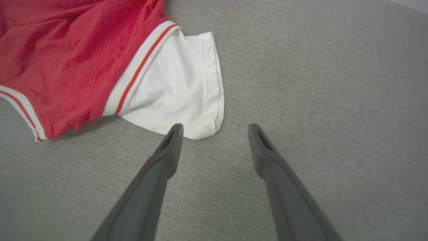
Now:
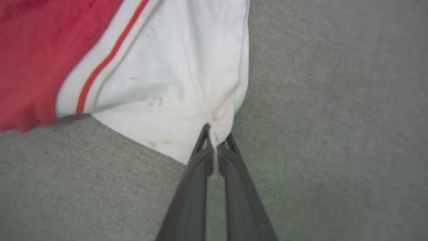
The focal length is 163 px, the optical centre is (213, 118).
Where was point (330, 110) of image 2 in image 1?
[280, 98]
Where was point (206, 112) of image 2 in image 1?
[196, 108]
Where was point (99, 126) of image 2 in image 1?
[126, 128]
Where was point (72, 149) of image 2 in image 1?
[108, 146]
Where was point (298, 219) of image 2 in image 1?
hidden
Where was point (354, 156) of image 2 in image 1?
[305, 126]
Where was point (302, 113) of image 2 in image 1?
[261, 102]
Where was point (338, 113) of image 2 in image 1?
[287, 99]
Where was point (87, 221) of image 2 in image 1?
[118, 199]
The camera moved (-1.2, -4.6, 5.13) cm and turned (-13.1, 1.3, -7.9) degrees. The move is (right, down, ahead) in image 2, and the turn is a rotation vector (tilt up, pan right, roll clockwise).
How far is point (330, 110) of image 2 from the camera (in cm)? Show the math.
Same point in image 1: (280, 98)
Lens distortion: small
Without the rotation = (280, 98) rotated by (13.1, -1.3, 7.9) degrees = (284, 69)
Shift in x = 284 - 330 = -46 px
Pixels from centre = 284 - 213 = 71 px
Depth = (focal length × move right - pixels from centre × move ahead) / shift = (163 × (-1.2) - 71 × 5.13) / (-46) = (-195.6 - 364.23) / (-46) = -559.83 / (-46) = 12.2 cm
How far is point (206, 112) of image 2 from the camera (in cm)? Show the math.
Same point in image 1: (196, 108)
Lens distortion: small
Without the rotation = (196, 108) rotated by (13.1, -1.3, 7.9) degrees = (196, 67)
Shift in y = 67 - 112 = -45 px
Pixels from centre = 67 - 118 = -51 px
Depth = (focal length × move down - pixels from centre × move ahead) / shift = (163 × (-4.6) - (-51) × 5.13) / (-45) = (-749.8 - (-261.63)) / (-45) = -488.17 / (-45) = 10.8 cm
